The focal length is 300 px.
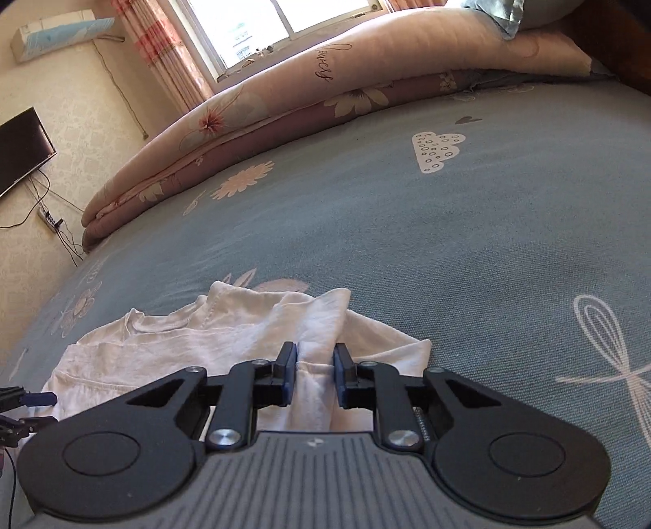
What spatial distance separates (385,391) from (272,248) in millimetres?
242

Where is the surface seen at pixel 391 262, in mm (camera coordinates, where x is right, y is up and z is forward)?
(55, 12, 212)

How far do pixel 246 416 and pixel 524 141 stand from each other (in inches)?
14.32

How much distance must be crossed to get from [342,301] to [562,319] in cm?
12.7

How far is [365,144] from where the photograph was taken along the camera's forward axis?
1.411 feet

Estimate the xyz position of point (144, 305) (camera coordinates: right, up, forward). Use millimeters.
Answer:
(-225, -34, 357)

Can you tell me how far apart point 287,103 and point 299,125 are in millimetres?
61

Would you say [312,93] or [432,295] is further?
[312,93]

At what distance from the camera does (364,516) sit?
0.119ft

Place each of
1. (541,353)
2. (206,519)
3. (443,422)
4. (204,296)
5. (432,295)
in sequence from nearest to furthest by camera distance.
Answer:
(206,519)
(443,422)
(541,353)
(432,295)
(204,296)

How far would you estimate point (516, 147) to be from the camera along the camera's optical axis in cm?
25.2

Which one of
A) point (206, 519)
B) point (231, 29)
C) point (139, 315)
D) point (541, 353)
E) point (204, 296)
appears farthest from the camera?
point (231, 29)

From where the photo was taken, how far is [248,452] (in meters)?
0.051

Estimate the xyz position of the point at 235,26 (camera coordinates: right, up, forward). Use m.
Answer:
(-0.624, 2.002, 1.717)

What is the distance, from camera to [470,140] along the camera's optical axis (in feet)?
0.989

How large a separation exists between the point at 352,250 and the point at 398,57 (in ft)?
1.578

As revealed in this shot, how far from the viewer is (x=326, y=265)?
0.242 metres

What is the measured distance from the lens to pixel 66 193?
1.458 metres

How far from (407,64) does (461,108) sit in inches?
6.37

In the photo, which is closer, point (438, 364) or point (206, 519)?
point (206, 519)

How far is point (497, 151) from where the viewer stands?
0.260m

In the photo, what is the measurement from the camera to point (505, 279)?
15.7 centimetres

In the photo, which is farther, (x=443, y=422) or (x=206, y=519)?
(x=443, y=422)
